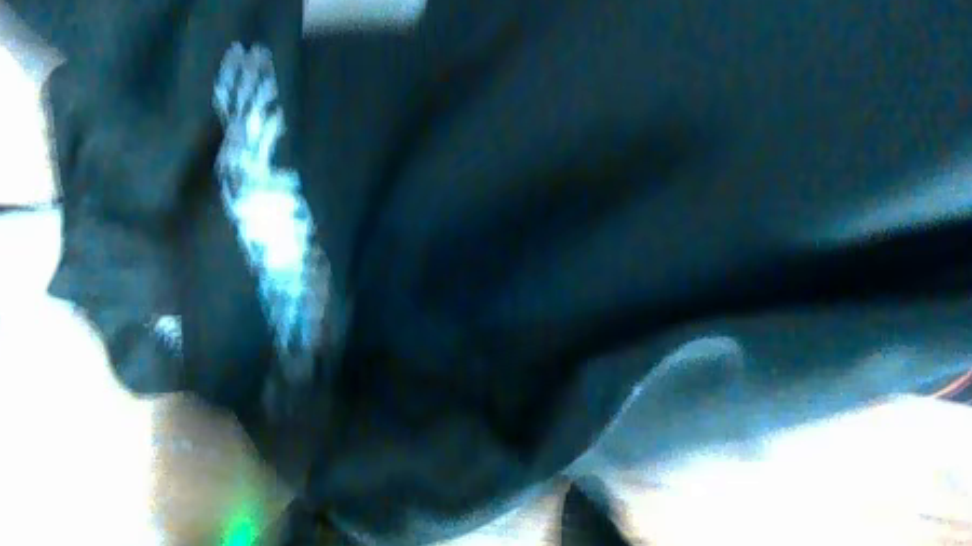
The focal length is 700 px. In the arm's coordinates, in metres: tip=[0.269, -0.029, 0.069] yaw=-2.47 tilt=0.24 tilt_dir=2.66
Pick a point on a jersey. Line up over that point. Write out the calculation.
Jersey: at (625, 132)
Spot straight below the gripper: (418, 214)
Offset right in the image ≈ 0.042 m
Offset up in the image ≈ 0.019 m
Image right, in the arm's axes = (cos(yaw), sin(yaw)) = (cos(-2.47), sin(-2.47)) = (-0.783, -0.622)
Image up, in the arm's axes = (-sin(yaw), cos(yaw)) = (0.622, -0.783)
Move = offset right * image right + offset up * image up = 0.042 * (-0.783, -0.622) + 0.019 * (0.622, -0.783) = (-0.021, -0.041) m
Goal = tip + move = (0.269, -0.029) + (-0.021, -0.041) = (0.248, -0.070) m
Length of the move = sqrt((-0.021)^2 + (-0.041)^2) = 0.046 m
Lined up before the move (within 0.02 m)? 0.046 >= 0.02, so no
